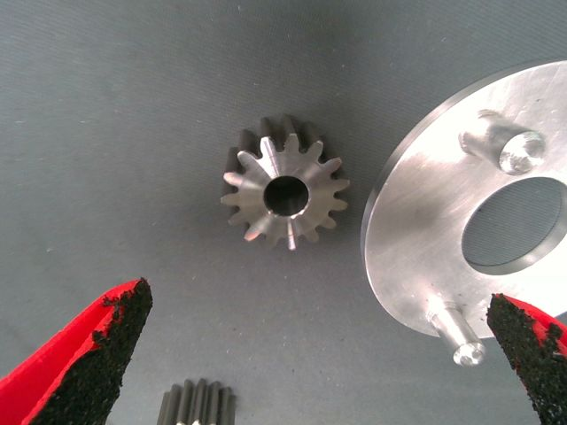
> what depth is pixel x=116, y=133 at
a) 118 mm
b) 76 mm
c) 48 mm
a) 118 mm
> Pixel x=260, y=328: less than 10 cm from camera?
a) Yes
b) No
b) No
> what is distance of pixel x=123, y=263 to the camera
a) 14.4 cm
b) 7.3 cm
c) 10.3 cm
a) 14.4 cm
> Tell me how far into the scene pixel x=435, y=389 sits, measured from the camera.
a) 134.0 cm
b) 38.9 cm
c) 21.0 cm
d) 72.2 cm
c) 21.0 cm
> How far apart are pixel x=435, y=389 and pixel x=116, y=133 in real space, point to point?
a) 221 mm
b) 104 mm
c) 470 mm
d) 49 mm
a) 221 mm
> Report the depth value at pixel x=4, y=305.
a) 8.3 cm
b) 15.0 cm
b) 15.0 cm
